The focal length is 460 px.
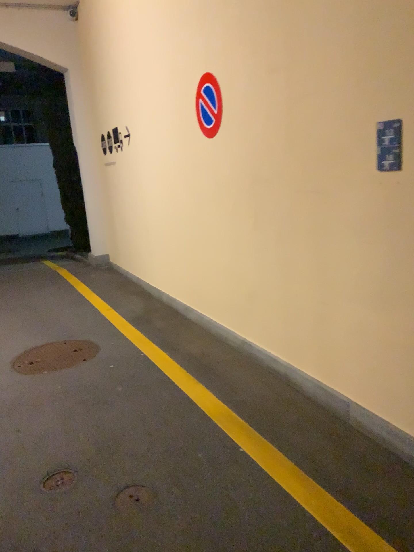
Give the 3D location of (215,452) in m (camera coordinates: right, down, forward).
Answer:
(0.05, 1.01, 2.51)

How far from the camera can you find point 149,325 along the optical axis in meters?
4.77

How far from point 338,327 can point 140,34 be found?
13.1ft

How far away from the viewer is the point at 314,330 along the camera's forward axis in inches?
114

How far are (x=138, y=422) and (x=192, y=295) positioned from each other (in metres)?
2.00

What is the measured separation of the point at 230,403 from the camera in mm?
3027

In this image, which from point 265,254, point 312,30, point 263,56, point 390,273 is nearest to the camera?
point 390,273

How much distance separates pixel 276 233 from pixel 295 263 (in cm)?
28

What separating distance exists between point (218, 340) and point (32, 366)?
5.39 ft

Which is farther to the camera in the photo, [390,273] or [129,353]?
[129,353]

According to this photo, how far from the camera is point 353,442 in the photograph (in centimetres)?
247

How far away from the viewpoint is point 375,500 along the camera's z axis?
6.76ft

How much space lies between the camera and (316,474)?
89.0 inches

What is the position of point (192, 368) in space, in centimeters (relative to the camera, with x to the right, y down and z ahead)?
(-11, 79, 363)

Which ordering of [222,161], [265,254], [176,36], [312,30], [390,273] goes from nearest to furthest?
[390,273]
[312,30]
[265,254]
[222,161]
[176,36]

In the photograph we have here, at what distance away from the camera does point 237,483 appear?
2252mm

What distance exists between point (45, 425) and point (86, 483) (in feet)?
2.43

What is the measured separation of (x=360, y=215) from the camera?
93.2 inches

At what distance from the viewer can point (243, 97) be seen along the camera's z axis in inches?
125

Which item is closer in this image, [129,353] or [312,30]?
[312,30]

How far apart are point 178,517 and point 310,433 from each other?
915mm

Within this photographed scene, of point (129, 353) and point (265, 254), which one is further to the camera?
point (129, 353)

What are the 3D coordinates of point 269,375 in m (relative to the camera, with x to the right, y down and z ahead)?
(0.47, 0.78, 3.39)
